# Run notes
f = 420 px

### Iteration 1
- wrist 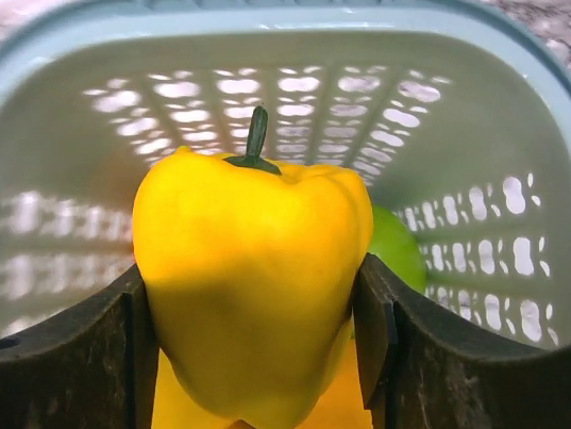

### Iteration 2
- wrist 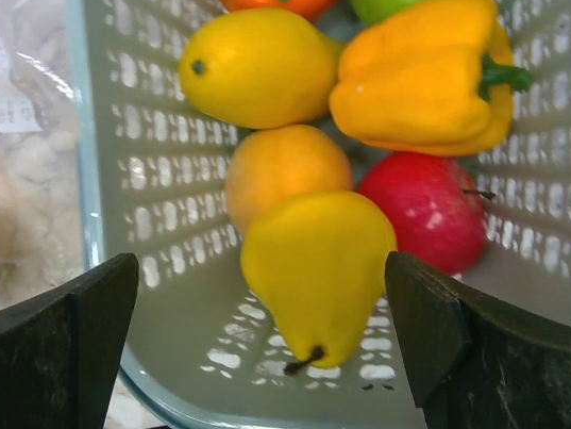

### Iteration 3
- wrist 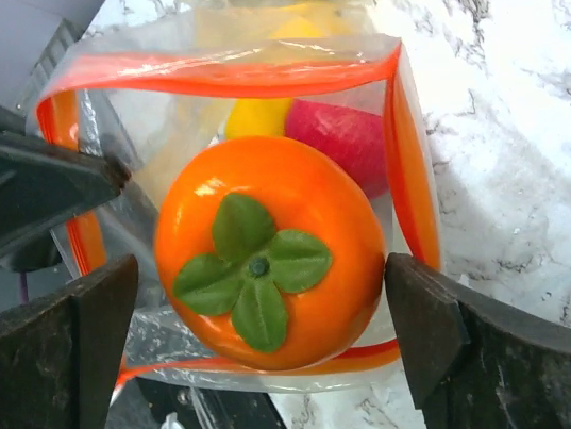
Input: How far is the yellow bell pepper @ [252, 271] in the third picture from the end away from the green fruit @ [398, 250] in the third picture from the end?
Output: 129 mm
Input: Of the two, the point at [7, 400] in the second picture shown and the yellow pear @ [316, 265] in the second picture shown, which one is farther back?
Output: the yellow pear @ [316, 265] in the second picture shown
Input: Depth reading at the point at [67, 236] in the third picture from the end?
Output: 172 mm
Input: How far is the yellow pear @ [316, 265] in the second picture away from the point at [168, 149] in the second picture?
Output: 91 mm
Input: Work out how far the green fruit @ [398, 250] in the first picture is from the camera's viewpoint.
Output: 216 mm
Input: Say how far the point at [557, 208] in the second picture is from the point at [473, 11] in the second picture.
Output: 91 mm
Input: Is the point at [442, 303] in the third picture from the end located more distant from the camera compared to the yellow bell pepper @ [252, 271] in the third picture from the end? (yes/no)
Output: yes
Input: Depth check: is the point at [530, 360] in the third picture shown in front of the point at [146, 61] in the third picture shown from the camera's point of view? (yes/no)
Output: yes
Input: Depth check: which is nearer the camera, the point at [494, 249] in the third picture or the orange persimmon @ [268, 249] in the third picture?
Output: the orange persimmon @ [268, 249] in the third picture
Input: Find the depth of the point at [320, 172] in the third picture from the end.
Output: 125 mm
